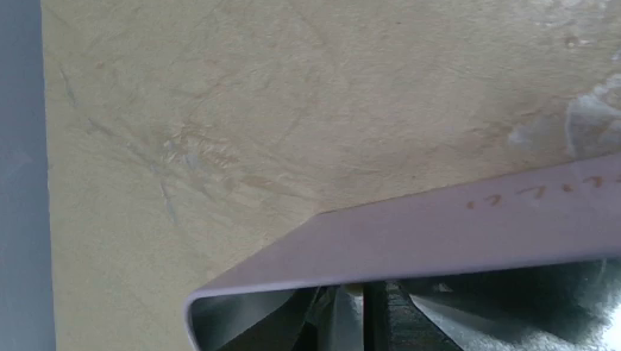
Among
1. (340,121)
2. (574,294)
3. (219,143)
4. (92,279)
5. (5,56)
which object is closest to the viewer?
(574,294)

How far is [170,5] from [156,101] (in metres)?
0.035

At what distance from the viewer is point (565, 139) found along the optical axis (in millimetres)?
111

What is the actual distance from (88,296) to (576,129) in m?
0.244

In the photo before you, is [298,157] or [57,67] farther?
[57,67]

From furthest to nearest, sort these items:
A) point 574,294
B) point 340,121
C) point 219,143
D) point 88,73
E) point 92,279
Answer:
point 92,279 → point 88,73 → point 219,143 → point 340,121 → point 574,294

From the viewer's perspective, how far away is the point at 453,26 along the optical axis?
120 millimetres

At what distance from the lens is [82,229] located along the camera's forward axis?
251 mm

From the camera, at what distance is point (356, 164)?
149 mm

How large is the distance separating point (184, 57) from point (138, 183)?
62mm

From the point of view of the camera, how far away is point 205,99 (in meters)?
0.177

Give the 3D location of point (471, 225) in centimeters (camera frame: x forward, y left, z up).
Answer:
(10.0, -3.3, -1.0)

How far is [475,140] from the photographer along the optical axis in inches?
4.91

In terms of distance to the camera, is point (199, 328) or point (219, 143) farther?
point (219, 143)

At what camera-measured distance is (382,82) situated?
0.135m

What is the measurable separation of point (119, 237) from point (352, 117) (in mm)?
137

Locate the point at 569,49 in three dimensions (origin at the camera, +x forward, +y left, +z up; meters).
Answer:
(0.106, -0.057, 0.028)

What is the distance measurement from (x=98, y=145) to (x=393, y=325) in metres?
0.169

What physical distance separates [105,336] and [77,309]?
0.022m

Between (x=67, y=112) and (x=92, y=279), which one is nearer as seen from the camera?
(x=67, y=112)

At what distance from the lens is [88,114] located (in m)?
0.219

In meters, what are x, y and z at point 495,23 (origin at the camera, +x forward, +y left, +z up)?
(0.114, -0.043, 0.035)

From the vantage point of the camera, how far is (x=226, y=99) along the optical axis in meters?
0.171
